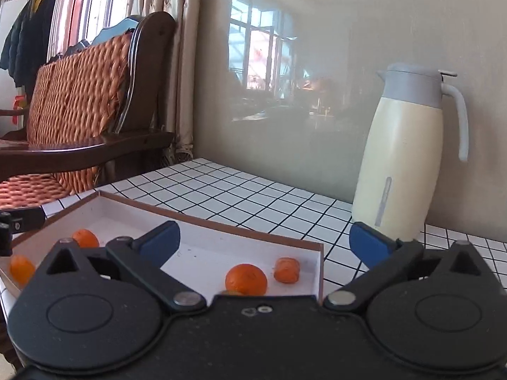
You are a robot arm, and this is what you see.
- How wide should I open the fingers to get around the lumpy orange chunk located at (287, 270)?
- Somewhere near 1.1 in.
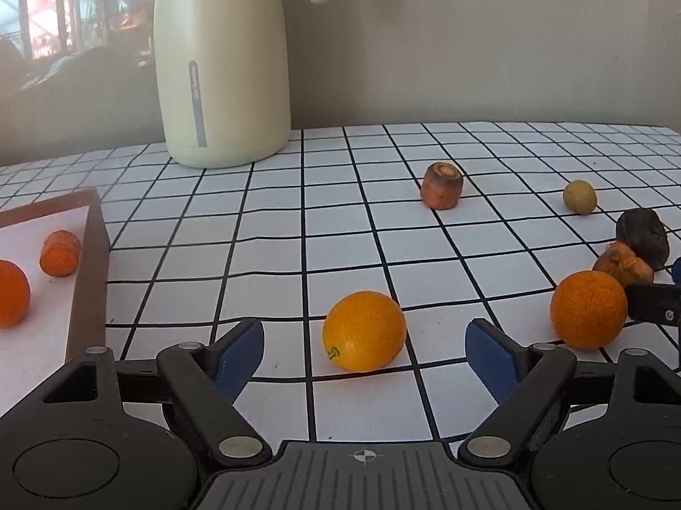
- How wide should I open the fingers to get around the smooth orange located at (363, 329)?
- Somewhere near 1.4 in.
